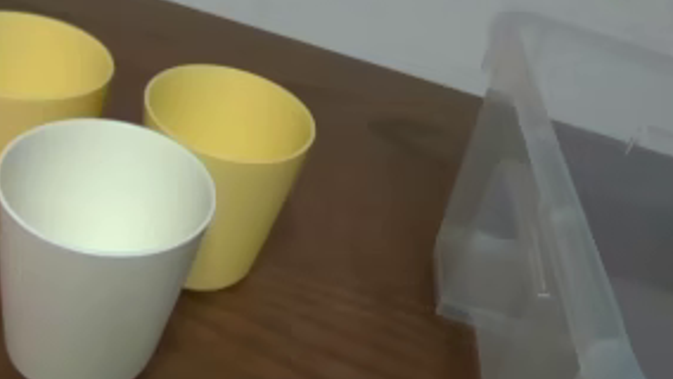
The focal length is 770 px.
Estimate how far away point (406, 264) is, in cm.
41.8
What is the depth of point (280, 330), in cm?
35.0
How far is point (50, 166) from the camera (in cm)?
28.9
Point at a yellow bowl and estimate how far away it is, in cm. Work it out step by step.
Pixel: (235, 119)
Opposite edges: (217, 67), (260, 247)
Size in the image = sqrt((260 - 217)**2 + (247 - 67)**2) = 185 px
True size ~ 8.6 cm
Distance = focal length * true size / size in the image = 770 * 8.6 / 185 = 35.8 cm
